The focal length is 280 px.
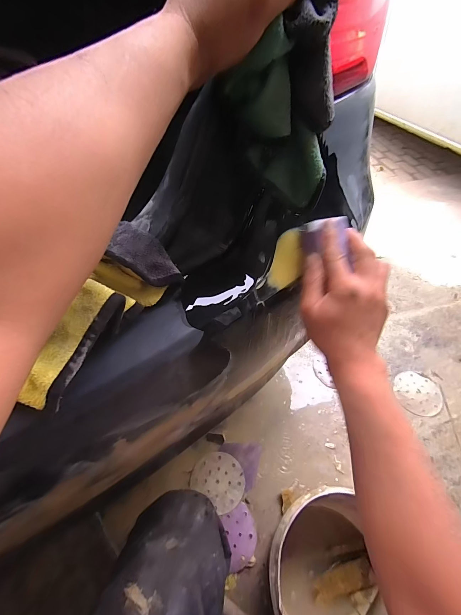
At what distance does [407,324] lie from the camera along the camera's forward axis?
108.7 cm

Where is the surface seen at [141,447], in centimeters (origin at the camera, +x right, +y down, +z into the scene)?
(-11.5, 18.1, 36.6)

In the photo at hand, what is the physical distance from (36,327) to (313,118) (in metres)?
0.315

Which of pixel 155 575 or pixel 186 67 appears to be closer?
pixel 186 67

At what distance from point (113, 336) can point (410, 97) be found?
203.1 cm

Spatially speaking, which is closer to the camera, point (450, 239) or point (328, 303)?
point (328, 303)

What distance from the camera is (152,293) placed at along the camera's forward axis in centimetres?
30.0

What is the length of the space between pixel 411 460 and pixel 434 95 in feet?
6.224

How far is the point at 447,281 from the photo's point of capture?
125.8 centimetres

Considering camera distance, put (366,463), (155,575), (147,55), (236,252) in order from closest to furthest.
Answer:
(147,55) → (366,463) → (236,252) → (155,575)

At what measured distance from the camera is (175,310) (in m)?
0.307

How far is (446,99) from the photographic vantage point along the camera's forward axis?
55.16 inches

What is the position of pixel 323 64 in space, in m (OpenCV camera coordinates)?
(0.087, -0.228, 0.265)

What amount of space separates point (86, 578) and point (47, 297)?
2.901 feet

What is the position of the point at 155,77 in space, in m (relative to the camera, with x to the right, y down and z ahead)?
(-0.049, -0.151, 0.185)

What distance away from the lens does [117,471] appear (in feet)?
1.229

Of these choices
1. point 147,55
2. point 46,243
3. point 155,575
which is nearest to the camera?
point 46,243

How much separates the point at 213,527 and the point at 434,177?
2.704 m

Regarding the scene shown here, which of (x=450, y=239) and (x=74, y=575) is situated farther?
(x=450, y=239)

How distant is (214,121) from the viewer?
1.009 ft

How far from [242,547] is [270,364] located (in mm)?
517

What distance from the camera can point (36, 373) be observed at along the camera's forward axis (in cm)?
22.7

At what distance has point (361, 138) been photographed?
414mm
